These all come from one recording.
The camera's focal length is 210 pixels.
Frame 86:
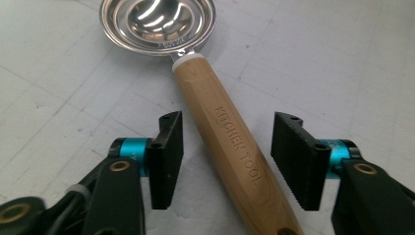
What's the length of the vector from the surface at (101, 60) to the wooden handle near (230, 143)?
0.098 meters

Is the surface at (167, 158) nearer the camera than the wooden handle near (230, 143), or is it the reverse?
The surface at (167, 158)

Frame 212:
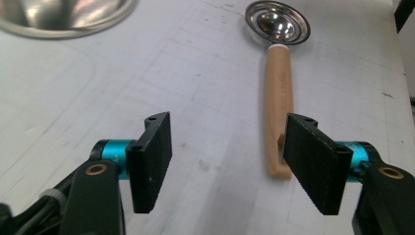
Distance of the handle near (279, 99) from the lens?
0.168 meters

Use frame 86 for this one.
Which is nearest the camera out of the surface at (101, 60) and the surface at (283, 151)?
The surface at (283, 151)

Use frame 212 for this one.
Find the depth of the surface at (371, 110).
0.200 meters

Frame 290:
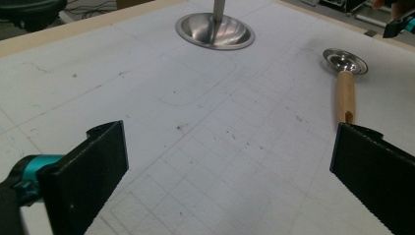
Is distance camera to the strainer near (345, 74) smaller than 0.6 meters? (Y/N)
Y

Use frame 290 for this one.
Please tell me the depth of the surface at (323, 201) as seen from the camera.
0.190 meters

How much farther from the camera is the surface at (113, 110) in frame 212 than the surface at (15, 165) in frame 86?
0.058 meters

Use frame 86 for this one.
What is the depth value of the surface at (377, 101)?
0.130 meters

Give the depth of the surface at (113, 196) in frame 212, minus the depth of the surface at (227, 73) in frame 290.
-0.257 meters

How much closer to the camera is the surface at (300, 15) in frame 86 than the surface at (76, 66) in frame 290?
0.120 meters

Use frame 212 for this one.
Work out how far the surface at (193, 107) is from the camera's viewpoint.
0.174 meters

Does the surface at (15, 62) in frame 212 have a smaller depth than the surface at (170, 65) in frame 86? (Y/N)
N

